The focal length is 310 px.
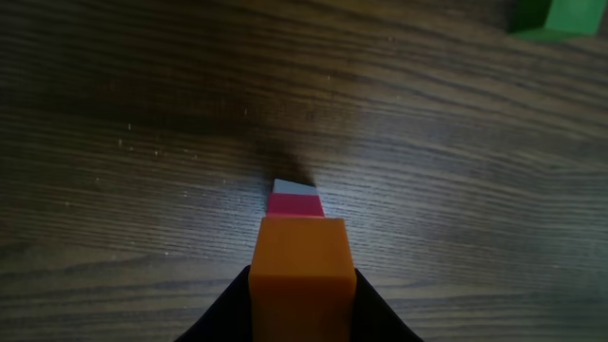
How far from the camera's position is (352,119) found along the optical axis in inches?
6.98

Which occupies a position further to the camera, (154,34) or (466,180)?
(466,180)

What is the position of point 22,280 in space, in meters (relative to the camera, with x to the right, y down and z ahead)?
(-0.172, 0.068, 0.191)

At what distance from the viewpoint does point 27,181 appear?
17.6cm

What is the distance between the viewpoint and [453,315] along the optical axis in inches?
8.54

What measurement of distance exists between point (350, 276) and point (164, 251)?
150 millimetres

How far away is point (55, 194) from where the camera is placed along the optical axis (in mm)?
178

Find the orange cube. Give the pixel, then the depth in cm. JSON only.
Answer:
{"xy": [302, 271], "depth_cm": 7.9}

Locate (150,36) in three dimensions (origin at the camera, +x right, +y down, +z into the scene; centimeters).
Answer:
(-7.7, -7.1, 16.0)

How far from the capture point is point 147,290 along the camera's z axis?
19.8cm

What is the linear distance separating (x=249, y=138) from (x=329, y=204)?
6.3cm

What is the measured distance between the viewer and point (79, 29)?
6.19 inches

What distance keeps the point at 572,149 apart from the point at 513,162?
0.038 metres

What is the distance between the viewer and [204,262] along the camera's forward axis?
19.5cm

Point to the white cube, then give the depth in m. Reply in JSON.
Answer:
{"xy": [296, 187], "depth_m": 0.184}

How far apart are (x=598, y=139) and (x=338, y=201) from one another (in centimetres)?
16.6

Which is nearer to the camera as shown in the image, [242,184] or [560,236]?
[242,184]

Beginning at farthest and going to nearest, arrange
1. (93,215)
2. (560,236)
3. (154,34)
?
(560,236) > (93,215) > (154,34)

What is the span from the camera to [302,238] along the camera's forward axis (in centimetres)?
9.1
